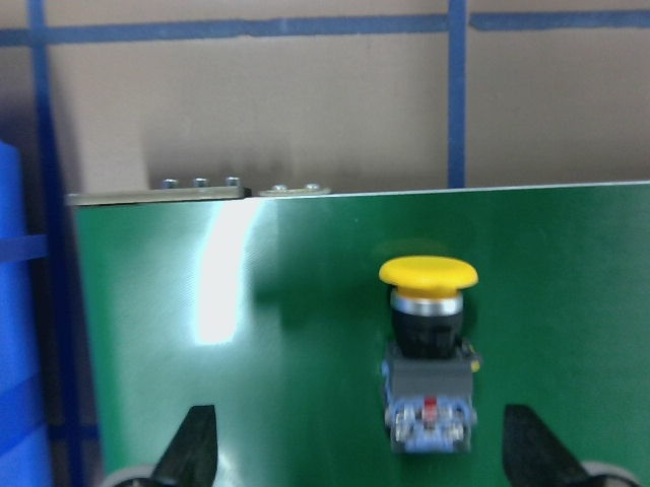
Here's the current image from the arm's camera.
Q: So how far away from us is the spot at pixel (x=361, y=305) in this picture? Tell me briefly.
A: Estimated at 21.6cm.
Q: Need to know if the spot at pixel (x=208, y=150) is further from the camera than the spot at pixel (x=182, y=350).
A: yes
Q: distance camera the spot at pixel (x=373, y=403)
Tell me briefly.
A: It's roughly 22.1cm from the lens.
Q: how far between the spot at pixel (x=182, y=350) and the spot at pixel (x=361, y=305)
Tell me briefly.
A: Around 8.6cm.
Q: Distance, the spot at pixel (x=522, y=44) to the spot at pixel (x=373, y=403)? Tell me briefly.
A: roughly 21.7cm
